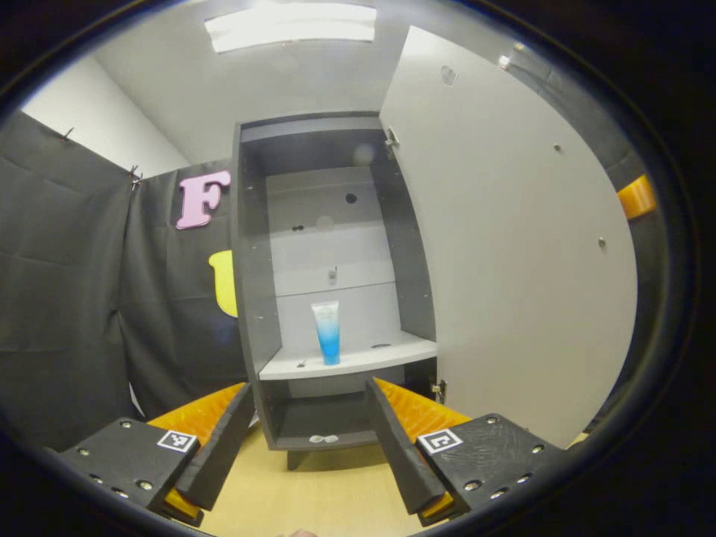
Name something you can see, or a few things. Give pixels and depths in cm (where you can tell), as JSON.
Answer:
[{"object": "white-and-blue tube", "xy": [327, 332], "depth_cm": 46.4}, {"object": "grey cabinet", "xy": [259, 246]}]

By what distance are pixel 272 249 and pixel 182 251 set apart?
616 millimetres

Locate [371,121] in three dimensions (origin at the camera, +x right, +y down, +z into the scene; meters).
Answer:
(0.065, -0.468, 0.559)

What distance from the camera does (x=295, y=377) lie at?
0.402 meters

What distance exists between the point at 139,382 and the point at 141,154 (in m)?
2.526

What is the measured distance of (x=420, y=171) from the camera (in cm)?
44.2

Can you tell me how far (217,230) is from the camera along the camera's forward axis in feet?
3.340

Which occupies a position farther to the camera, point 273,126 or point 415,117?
point 273,126

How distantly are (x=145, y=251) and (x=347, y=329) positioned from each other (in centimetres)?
111.9

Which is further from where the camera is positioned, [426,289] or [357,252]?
[357,252]

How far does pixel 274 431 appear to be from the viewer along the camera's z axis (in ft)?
1.265

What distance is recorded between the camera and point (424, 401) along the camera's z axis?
114 mm

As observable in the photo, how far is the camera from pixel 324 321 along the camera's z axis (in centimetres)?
46.6

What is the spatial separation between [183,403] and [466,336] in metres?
1.262

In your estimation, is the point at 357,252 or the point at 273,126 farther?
the point at 357,252

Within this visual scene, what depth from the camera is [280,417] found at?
46.7cm

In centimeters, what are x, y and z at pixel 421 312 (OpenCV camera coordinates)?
(16.1, 12.2, 56.6)

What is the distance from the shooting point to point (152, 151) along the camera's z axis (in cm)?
164.5
